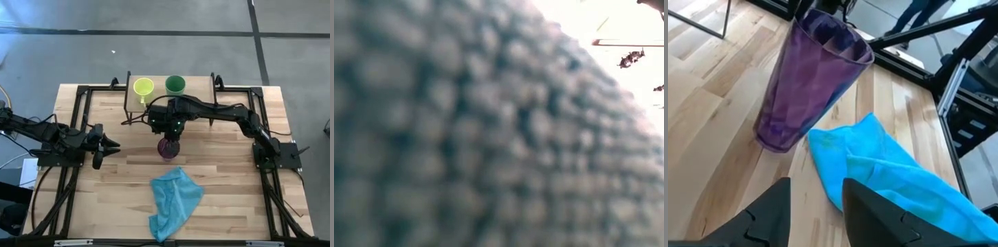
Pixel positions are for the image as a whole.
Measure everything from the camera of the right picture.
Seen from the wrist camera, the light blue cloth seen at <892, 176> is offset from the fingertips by 132 mm to the right.
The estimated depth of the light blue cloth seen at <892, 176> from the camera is 392 mm.
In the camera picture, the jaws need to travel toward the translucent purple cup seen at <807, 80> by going up.
